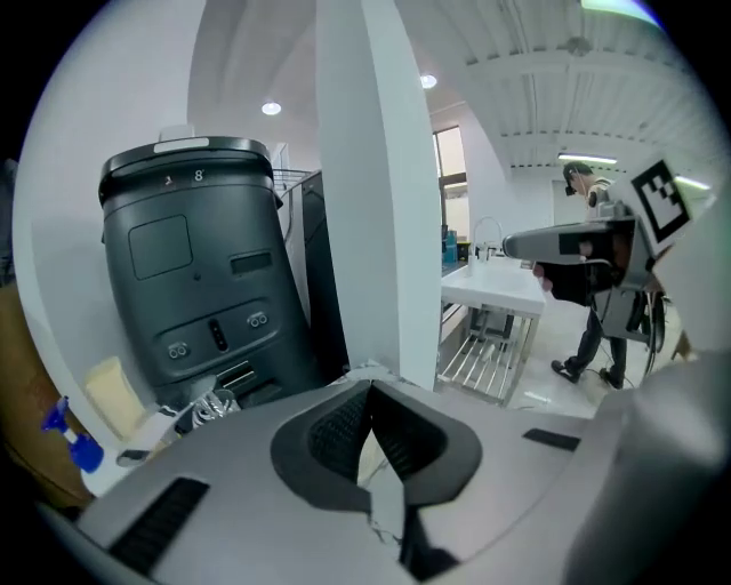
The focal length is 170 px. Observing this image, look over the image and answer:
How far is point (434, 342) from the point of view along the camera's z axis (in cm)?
52.2

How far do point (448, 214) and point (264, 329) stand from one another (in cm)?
562.3

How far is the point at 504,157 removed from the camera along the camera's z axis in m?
2.469

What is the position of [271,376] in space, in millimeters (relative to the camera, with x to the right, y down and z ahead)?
(-301, 260, 471)

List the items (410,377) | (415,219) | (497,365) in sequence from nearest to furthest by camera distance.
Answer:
(415,219), (410,377), (497,365)

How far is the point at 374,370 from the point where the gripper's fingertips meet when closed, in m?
0.193

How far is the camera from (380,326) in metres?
0.406

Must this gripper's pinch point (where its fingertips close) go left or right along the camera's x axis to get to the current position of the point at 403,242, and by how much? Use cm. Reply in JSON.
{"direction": "right", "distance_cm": 6.3}

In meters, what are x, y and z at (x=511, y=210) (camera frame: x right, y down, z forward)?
(3.767, -2.181, 3.496)

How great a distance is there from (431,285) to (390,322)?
0.154 meters

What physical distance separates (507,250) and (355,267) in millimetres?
318

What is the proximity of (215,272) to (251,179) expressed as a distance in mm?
278

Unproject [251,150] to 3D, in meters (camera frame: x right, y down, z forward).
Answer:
(-0.305, -0.380, 0.326)

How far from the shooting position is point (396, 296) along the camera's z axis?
0.343 m

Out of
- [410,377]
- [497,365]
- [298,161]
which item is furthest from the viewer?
[298,161]

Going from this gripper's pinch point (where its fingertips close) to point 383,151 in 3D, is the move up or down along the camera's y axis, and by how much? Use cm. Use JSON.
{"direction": "up", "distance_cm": 31.3}

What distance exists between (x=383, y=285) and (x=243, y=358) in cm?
43.7

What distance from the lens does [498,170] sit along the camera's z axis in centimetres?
333.3

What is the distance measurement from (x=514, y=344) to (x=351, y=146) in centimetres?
163.1

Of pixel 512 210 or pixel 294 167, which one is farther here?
pixel 294 167

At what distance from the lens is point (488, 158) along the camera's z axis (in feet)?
11.041

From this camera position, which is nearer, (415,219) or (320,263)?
(415,219)

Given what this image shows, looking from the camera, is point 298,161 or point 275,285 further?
point 298,161

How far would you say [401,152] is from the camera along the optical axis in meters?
0.278

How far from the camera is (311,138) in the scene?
397.4cm

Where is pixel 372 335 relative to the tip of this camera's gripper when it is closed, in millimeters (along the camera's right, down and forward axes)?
(6, 54, 329)

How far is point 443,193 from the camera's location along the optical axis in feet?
14.857
